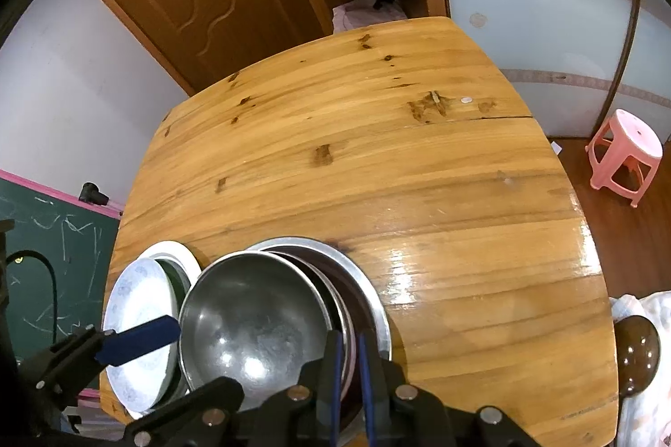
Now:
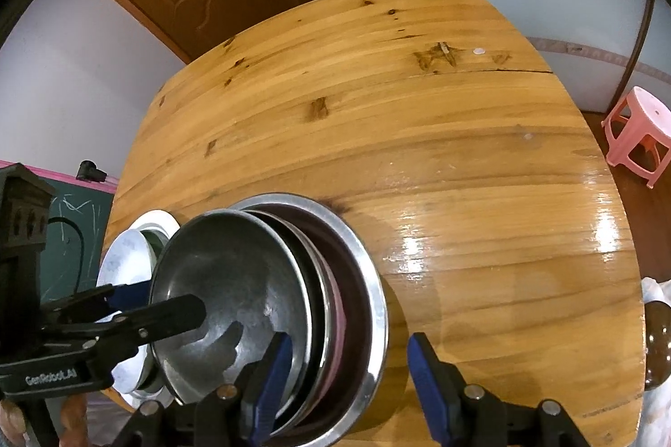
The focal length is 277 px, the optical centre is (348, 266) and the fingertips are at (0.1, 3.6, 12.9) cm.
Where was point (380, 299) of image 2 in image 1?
[384, 326]
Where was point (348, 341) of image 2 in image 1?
[359, 359]
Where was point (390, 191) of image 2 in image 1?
[389, 234]
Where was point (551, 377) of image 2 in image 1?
[530, 386]
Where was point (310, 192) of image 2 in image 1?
[320, 233]
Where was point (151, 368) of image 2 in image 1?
[166, 389]
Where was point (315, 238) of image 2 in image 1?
[329, 276]
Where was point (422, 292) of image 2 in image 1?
[416, 319]
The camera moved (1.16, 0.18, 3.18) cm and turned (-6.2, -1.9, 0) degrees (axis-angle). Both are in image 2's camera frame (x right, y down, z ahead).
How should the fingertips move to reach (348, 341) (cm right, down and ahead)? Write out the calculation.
In image 1: (359, 359)
Lens distortion: small
Without the rotation = (359, 359) rotated by (6.2, 1.9, 0) degrees = (368, 327)
Disparity in x = 368 - 348 = 20 px
Pixels from centre = 368 - 348 = 20 px
Depth = (focal length * move right - pixels from centre * move ahead) / disparity = (277 * 1.16 - 20 * 3.18) / 20 = (321.32 - 63.6) / 20 = 257.72 / 20 = 12.9 cm
Right of the camera = (x - centre x) * depth / focal length = (348 - 348) * 12.9 / 277 = 0.0 cm
Down from the camera = (y - centre y) * depth / focal length = (341 - 266) * 12.9 / 277 = 3.5 cm
Offset = (right, down, depth) - fingertips = (0.0, 3.5, 12.9) - (0.1, 3.6, 12.9) = (-0.1, -0.1, 0.0) cm
Between the fingers? yes
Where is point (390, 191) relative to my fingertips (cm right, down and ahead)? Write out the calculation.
In image 1: (389, 234)
Lens distortion: too large to triangulate
Depth: about 18.5 cm
Right of the camera: about 2.9 cm
Down from the camera: about -5.2 cm
Offset = (right, down, depth) - fingertips = (2.9, -5.2, 18.5) - (0.1, 3.6, 12.9) = (2.8, -8.8, 5.6) cm
Between the fingers? no
